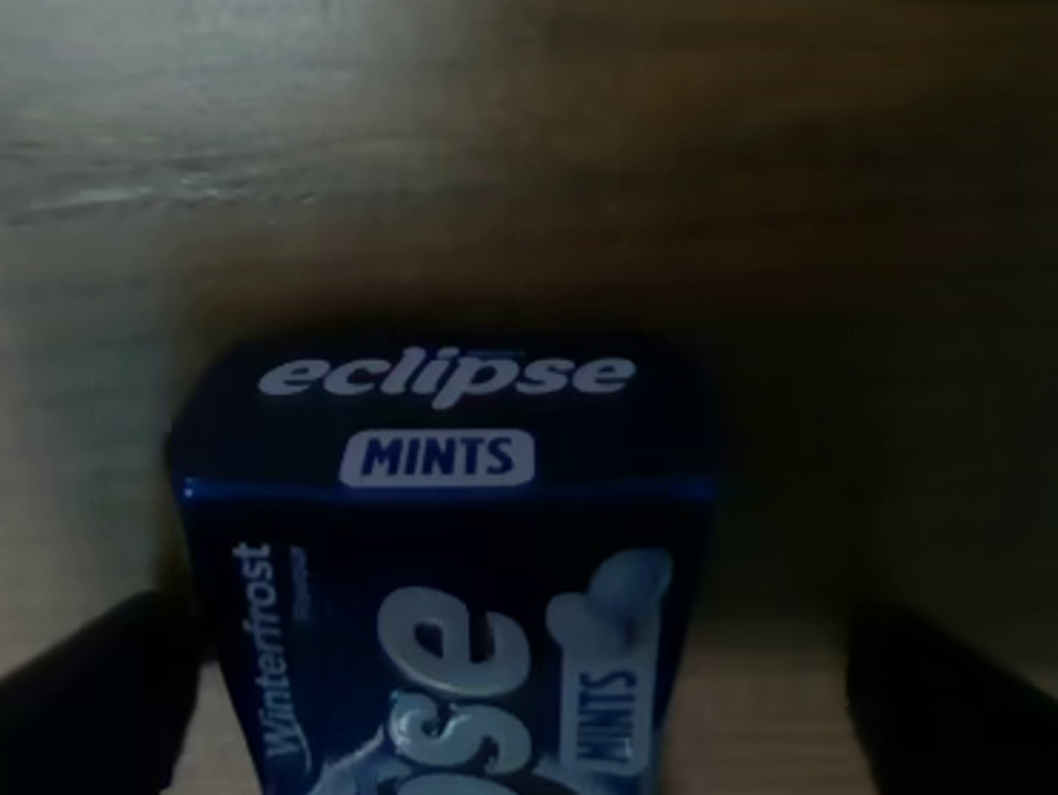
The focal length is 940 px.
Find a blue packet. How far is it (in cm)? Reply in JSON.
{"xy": [444, 490], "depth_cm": 6.3}
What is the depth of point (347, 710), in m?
0.070
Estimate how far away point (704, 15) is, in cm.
7.1
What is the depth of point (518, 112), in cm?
7.4
